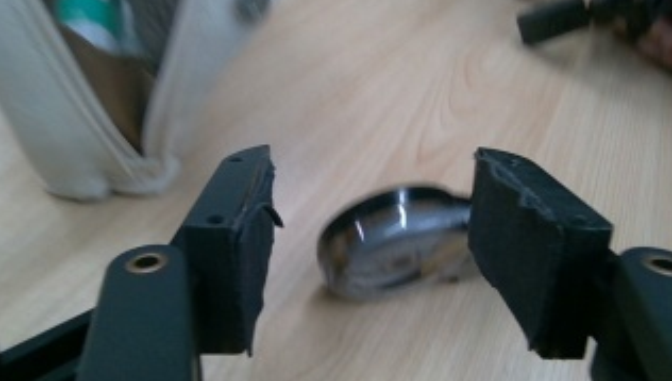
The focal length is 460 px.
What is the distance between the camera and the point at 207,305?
7.7 centimetres

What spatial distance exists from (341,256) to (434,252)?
2.9 cm

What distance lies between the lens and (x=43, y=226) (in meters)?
0.151

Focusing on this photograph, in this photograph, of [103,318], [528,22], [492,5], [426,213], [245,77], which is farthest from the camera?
[492,5]

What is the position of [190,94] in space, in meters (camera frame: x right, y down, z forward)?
(-0.044, -0.029, 0.136)

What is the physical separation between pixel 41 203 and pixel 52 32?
0.219 feet

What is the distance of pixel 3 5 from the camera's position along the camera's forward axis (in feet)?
0.343

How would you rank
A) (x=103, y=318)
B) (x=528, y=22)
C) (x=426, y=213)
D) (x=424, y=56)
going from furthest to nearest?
(x=528, y=22), (x=424, y=56), (x=426, y=213), (x=103, y=318)

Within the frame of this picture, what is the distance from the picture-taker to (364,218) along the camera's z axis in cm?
13.3

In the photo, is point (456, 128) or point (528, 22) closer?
point (456, 128)

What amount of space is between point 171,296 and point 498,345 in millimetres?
134

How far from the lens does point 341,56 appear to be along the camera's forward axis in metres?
0.253

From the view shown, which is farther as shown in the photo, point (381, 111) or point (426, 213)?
point (381, 111)

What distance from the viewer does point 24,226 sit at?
0.489 feet

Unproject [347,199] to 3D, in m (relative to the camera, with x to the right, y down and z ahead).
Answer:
(0.005, 0.003, 0.190)

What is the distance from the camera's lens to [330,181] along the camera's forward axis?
7.60 inches

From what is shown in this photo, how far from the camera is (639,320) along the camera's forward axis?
55 millimetres

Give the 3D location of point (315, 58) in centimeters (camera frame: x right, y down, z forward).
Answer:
(-1.1, -7.1, 24.6)

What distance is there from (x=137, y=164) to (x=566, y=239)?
0.441 feet

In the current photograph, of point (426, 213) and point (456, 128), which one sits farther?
point (456, 128)

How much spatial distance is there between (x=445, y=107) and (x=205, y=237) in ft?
0.643

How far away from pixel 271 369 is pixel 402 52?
0.198 meters

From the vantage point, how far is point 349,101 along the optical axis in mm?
230
